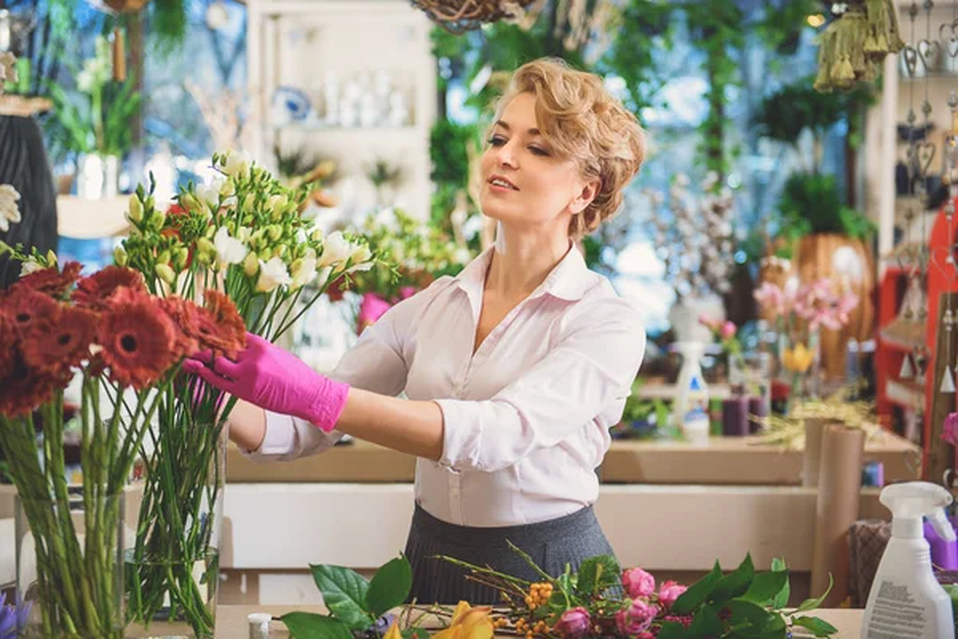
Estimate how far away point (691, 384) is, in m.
3.830
